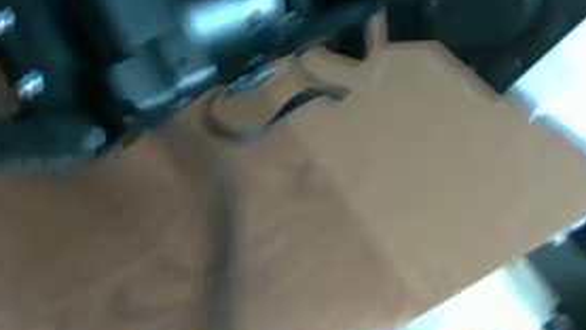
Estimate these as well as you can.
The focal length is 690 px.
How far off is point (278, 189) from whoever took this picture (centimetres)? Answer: 91.6 cm
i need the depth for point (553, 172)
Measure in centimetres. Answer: 90.7 cm
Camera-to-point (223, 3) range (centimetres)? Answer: 23.8 cm
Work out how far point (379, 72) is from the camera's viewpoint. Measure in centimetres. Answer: 95.9 cm
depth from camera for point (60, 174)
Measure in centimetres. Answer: 64.9 cm
